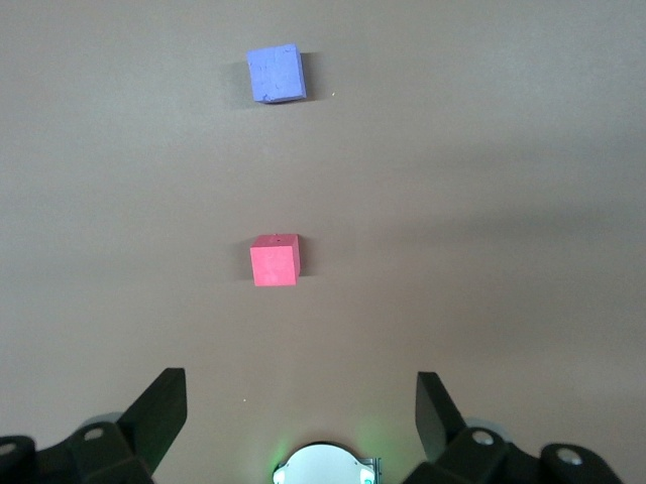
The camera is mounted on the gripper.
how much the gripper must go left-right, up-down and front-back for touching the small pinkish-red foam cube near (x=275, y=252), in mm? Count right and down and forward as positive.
-62, -20, 385
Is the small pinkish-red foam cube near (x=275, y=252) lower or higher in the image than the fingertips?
higher
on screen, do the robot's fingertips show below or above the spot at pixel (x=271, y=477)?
above
